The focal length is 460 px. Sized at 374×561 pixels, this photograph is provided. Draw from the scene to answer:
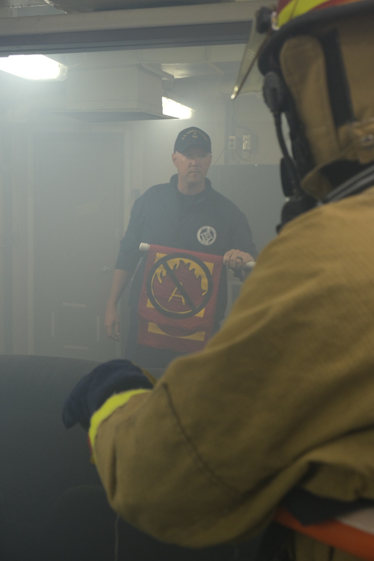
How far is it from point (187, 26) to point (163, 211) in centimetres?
75

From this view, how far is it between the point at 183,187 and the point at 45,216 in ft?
2.95

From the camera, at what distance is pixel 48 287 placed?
8.34 feet

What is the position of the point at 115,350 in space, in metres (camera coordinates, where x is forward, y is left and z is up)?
(2.41, 0.37, -0.37)

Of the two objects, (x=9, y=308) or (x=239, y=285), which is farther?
(x=9, y=308)

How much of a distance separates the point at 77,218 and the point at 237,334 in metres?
1.98

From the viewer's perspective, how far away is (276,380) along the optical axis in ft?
1.63

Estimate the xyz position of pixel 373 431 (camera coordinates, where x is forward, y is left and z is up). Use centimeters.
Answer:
(49, -20, -16)

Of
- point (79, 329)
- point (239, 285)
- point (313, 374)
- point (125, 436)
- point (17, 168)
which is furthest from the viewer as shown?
point (17, 168)

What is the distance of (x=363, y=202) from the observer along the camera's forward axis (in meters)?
0.52

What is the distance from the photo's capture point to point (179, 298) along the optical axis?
6.61ft

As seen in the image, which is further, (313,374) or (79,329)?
(79,329)

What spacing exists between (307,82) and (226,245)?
1302 mm

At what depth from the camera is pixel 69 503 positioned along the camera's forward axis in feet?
5.13

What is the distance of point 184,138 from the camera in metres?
2.01

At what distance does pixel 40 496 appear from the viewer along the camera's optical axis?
66.0 inches

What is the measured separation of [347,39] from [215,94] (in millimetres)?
1457

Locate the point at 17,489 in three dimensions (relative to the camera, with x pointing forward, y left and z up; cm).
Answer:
(170, 62, -77)

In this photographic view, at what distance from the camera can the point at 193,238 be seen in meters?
1.99

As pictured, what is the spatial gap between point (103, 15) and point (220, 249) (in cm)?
97

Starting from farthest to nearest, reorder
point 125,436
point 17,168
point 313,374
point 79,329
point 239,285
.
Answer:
point 17,168 → point 79,329 → point 239,285 → point 125,436 → point 313,374

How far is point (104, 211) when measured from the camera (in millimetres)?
2312
